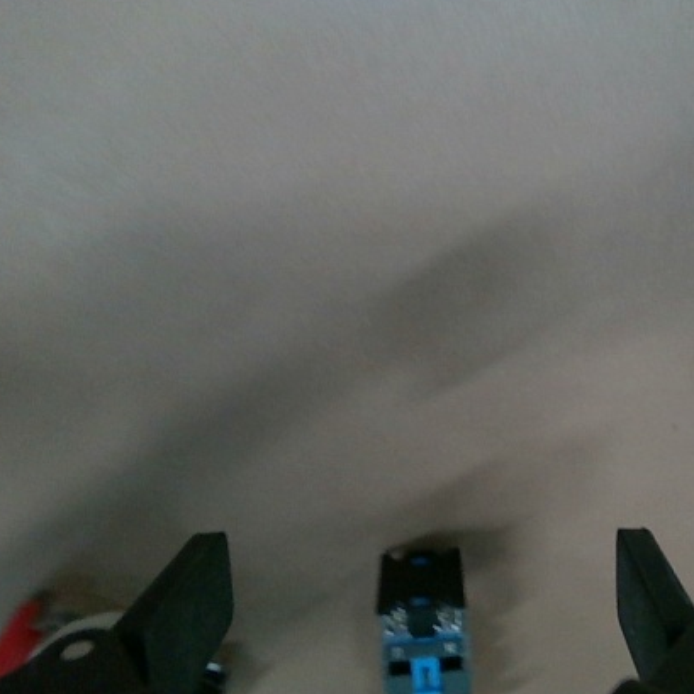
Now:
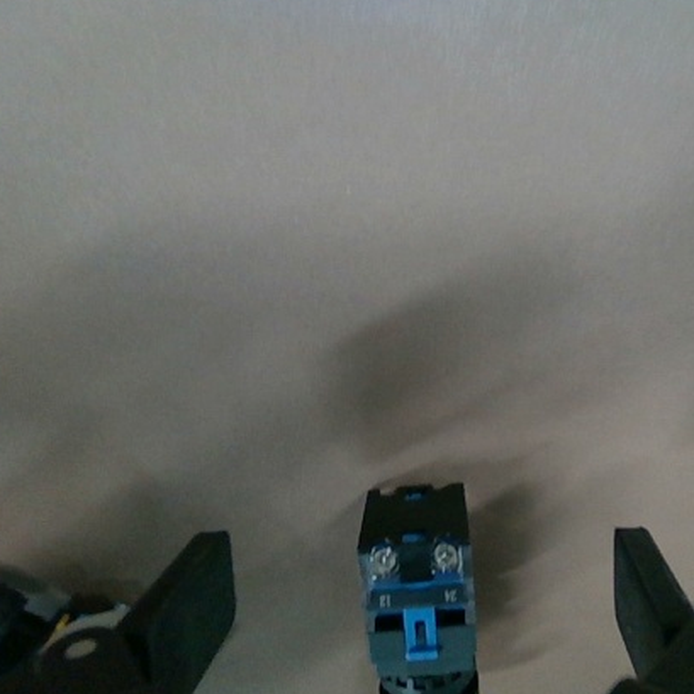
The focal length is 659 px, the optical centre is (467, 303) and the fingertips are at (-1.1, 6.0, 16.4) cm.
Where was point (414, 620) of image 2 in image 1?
[420, 666]
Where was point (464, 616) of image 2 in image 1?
[461, 663]
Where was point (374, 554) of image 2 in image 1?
[388, 614]
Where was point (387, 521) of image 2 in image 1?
[398, 585]
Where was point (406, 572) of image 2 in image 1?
[414, 629]
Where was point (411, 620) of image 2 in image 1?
[418, 666]
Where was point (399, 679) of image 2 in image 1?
out of view
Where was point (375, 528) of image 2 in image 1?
[389, 591]
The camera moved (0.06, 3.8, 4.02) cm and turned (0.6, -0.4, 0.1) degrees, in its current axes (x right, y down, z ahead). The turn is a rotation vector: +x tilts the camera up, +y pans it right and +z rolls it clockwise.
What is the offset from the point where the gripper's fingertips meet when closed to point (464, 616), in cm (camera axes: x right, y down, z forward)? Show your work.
Same point in image 1: (461, 663)
Lens distortion: small
Without the rotation = (461, 663) rotated by (-0.6, 0.4, -0.1) degrees = (466, 672)
Parallax in y = 672 - 616 = 56 px
Pixels from centre = 672 - 303 = 369 px
Depth = (focal length * move down - pixels from centre * move ahead) / parallax = (659 * 3.8 - 369 * 4.02) / 56 = (2504.2 - 1483.38) / 56 = 1020.82 / 56 = 18.2 cm
Right of the camera = (x - centre x) * depth / focal length = (464 - 467) * 18.2 / 659 = -0.1 cm
Down from the camera = (y - centre y) * depth / focal length = (616 - 303) * 18.2 / 659 = 8.6 cm
Offset = (right, down, depth) - fingertips = (-0.1, 8.6, 18.2) - (-1.1, 6.0, 16.4) = (1.0, 2.6, 1.8) cm
Between the fingers? no
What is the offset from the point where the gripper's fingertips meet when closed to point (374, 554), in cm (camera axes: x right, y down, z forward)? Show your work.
Same point in image 1: (388, 614)
Lens distortion: small
Without the rotation = (388, 614) rotated by (-0.6, 0.4, -0.1) degrees = (393, 622)
Parallax in y = 622 - 554 = 68 px
Pixels from centre = 622 - 303 = 319 px
Depth = (focal length * move down - pixels from centre * move ahead) / parallax = (659 * 3.8 - 319 * 4.02) / 68 = (2504.2 - 1282.38) / 68 = 1221.82 / 68 = 18.0 cm
Right of the camera = (x - centre x) * depth / focal length = (374 - 467) * 18.0 / 659 = -2.5 cm
Down from the camera = (y - centre y) * depth / focal length = (554 - 303) * 18.0 / 659 = 6.9 cm
Offset = (right, down, depth) - fingertips = (-2.5, 6.9, 18.0) - (-1.1, 6.0, 16.4) = (-1.4, 0.9, 1.6) cm
Between the fingers? maybe
